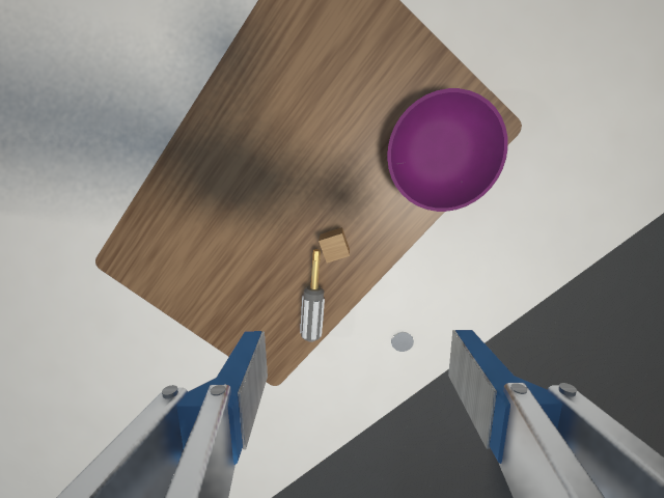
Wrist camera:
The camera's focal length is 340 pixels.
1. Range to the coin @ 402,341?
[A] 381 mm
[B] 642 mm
A
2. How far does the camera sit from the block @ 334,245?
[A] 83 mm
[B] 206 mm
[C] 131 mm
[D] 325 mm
D
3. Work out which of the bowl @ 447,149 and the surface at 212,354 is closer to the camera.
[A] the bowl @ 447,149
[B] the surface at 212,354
A
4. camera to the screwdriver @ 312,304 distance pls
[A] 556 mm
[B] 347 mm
B
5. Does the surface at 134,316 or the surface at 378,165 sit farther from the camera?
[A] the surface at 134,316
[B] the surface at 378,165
A
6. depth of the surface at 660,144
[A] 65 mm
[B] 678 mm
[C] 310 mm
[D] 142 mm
C
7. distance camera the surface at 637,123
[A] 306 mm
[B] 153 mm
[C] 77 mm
A
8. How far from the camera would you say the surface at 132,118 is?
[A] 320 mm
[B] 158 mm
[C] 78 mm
A
